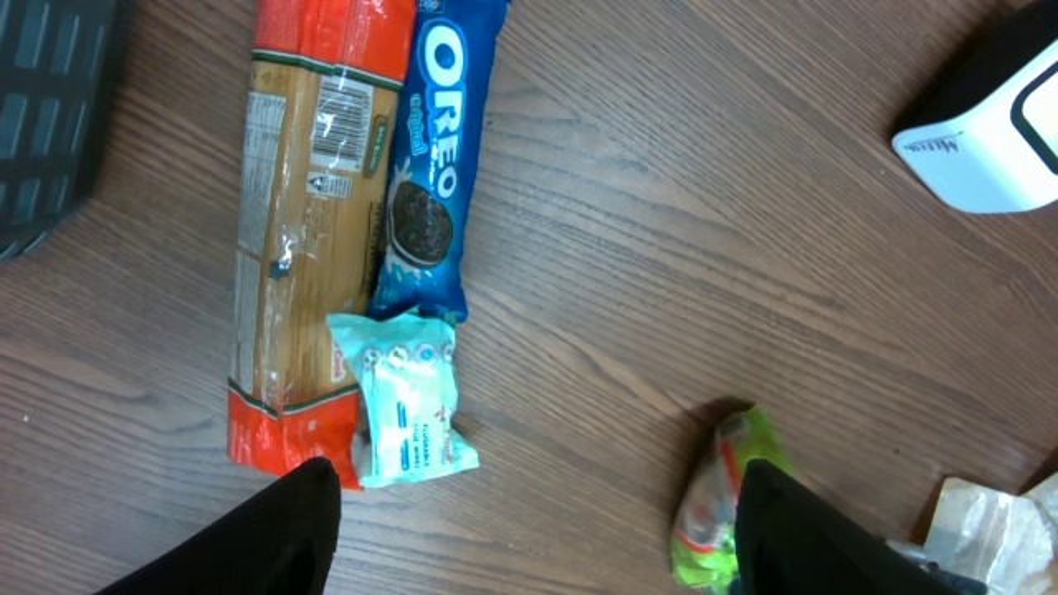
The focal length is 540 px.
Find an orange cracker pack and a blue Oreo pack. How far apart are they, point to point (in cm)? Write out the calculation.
Orange cracker pack: at (333, 43), depth ≈ 25.8 cm
Blue Oreo pack: at (427, 96), depth ≈ 28.2 cm
Difference in the image plane ≈ 4.4 cm
Depth difference = 28.2 - 25.8 = 2.4 cm
Distance = sqrt(difference in the image plane^2 + depth difference^2) = sqrt(4.4^2 + 2.4^2) = 5.0 cm
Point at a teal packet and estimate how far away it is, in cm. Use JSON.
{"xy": [409, 452], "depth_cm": 32.3}
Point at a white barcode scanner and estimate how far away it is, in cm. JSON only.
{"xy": [976, 141], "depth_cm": 31.6}
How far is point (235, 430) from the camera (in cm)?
30.4
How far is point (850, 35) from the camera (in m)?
0.344
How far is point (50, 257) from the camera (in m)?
0.305
